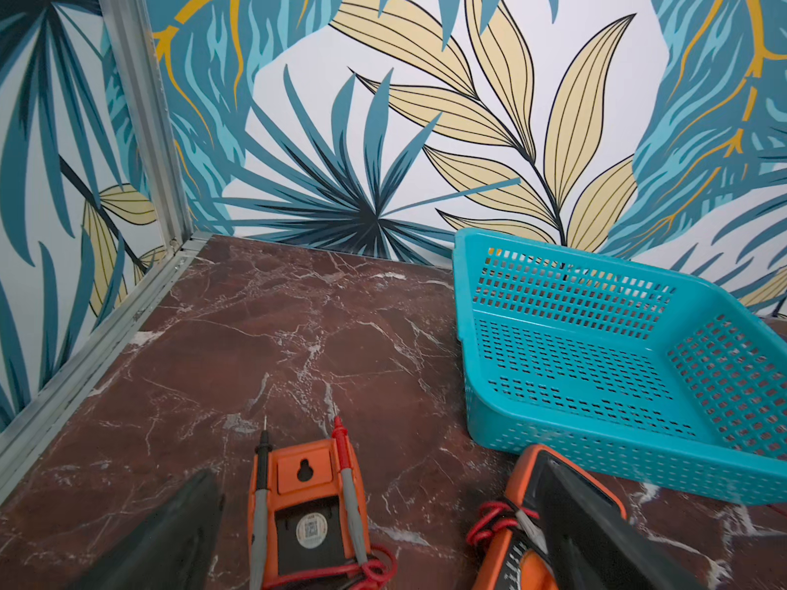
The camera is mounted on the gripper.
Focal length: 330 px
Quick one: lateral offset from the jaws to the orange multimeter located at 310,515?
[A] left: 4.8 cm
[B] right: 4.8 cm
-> A
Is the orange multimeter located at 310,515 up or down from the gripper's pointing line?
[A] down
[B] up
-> A
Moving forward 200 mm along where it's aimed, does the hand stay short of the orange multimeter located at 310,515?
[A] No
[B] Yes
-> A
